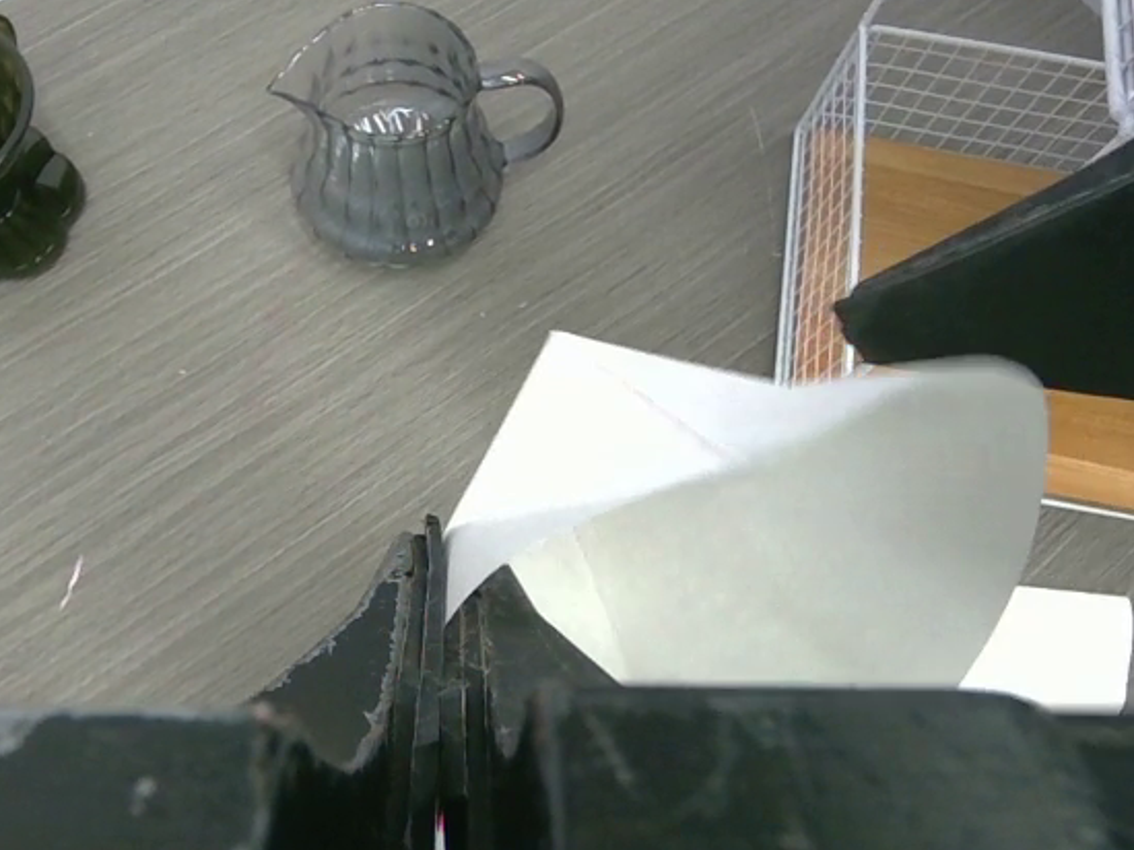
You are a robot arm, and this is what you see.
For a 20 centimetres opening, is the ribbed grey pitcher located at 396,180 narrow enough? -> Yep.
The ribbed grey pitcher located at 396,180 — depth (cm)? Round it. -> 41
